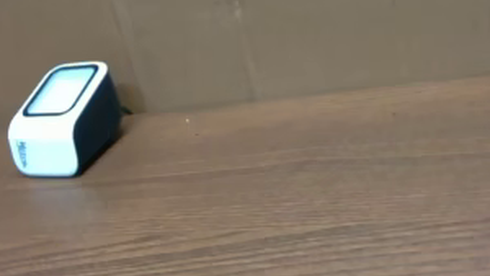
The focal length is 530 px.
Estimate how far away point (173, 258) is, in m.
0.413
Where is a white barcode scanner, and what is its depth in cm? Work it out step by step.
Location: (62, 129)
Edges: (18, 169), (110, 77)
Apparent size = √((110 − 18)² + (169 − 77)²) = 130 px
Physical size ≈ 14.1 cm
Distance from the camera = focal length × physical size / apparent size = 530 × 14.1 / 130 = 57.5 cm
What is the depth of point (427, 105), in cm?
55.8
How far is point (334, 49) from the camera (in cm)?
61.7
